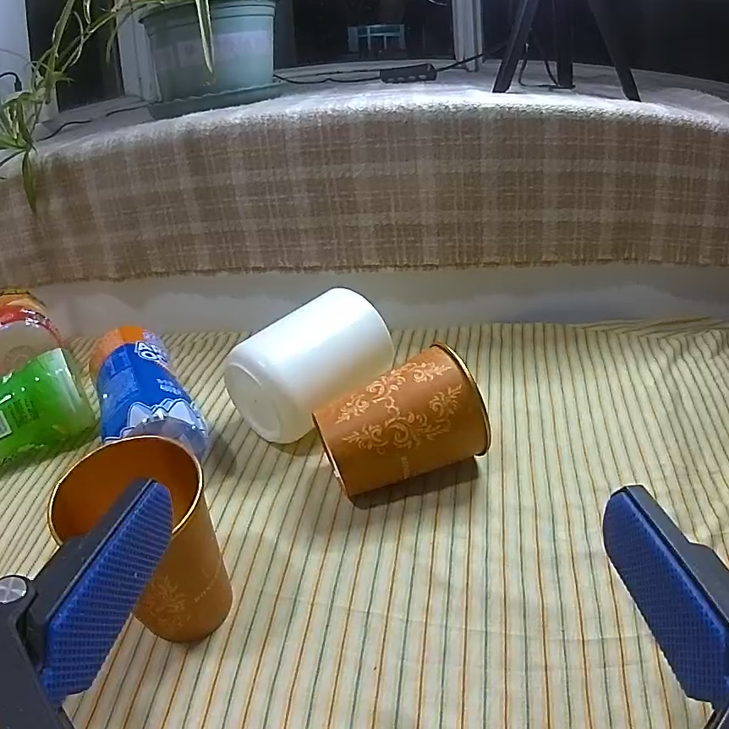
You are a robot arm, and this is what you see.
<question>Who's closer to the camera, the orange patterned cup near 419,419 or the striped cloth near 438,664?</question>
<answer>The striped cloth, by the look of it.</answer>
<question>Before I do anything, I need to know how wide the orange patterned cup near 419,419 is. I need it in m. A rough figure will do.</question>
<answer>Approximately 0.06 m.</answer>
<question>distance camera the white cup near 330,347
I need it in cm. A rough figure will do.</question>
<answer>32 cm, roughly.</answer>
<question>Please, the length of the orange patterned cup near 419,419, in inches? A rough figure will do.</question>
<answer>My estimate is 4 in.</answer>
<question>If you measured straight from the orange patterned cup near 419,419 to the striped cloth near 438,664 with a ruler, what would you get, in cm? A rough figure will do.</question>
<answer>Around 13 cm, point to point.</answer>
